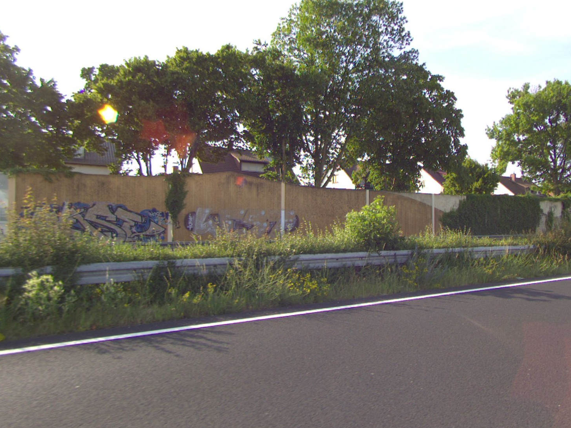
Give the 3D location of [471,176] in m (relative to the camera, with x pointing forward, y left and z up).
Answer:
(29.86, -14.68, 2.83)

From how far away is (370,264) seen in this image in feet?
27.7

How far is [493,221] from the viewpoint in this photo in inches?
1195

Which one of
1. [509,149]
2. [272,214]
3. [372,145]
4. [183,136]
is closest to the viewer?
[272,214]

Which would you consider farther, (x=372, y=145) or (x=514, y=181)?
(x=514, y=181)

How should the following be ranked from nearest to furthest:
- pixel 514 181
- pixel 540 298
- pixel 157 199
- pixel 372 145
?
1. pixel 540 298
2. pixel 157 199
3. pixel 372 145
4. pixel 514 181

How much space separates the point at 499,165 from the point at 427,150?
71.5 ft

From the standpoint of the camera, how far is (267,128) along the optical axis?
2556 centimetres

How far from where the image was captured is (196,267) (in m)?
6.70

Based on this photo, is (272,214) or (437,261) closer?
(437,261)

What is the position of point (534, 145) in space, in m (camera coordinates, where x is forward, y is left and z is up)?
(45.32, -30.08, 7.91)

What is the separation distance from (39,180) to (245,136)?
12.0 metres

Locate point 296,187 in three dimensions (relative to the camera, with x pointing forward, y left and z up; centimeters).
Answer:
(2175, -64, 144)

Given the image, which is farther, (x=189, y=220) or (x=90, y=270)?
(x=189, y=220)

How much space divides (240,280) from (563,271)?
8818 mm

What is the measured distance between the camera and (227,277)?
6879 mm

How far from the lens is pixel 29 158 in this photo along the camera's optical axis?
709 inches

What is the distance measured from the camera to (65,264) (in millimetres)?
5748

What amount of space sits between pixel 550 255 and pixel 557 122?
3979 centimetres

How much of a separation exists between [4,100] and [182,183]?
322 inches

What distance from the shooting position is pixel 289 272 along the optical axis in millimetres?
7389

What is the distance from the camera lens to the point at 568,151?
4296 centimetres

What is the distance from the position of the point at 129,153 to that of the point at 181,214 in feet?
19.3
